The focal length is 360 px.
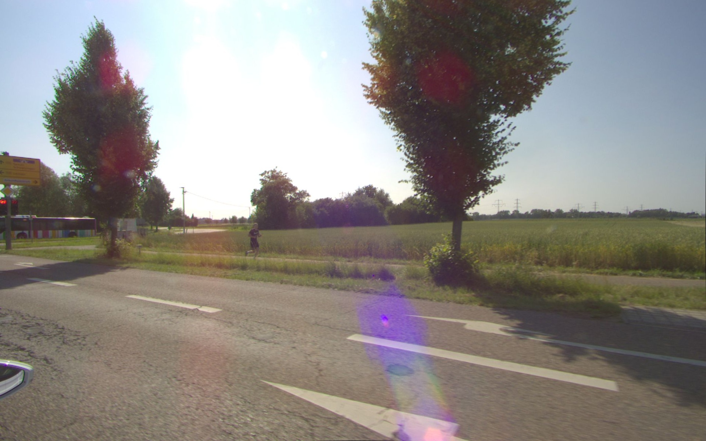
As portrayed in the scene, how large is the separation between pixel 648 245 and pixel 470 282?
7.37 metres

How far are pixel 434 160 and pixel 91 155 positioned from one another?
16.5 metres

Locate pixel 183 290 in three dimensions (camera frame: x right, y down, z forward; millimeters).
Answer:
(-4130, 1488, 8769)

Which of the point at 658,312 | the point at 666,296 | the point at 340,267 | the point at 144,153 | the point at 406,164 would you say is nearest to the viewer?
the point at 658,312

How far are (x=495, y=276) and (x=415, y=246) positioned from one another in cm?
757

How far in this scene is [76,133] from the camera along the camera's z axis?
17333mm

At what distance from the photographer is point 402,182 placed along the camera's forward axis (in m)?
10.5

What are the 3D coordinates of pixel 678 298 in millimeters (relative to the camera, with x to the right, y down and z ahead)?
(6980, 1477, 7760)

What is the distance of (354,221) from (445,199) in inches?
2530

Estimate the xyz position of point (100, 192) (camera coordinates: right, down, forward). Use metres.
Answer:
(-13.69, -1.85, 19.57)

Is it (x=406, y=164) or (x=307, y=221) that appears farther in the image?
(x=307, y=221)

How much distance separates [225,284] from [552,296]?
834cm

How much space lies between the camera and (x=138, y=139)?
19.3 meters

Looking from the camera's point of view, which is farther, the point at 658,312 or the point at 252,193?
the point at 252,193

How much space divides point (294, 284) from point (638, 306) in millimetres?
7820

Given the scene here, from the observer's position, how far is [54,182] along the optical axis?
5620cm

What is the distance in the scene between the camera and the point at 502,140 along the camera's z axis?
30.8 feet

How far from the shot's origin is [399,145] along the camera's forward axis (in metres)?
10.2

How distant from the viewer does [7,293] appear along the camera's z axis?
27.6 ft

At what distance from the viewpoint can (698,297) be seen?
7.75m

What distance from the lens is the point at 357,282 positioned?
33.0 ft

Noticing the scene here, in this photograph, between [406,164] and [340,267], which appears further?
[340,267]

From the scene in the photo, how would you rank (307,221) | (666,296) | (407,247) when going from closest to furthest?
1. (666,296)
2. (407,247)
3. (307,221)
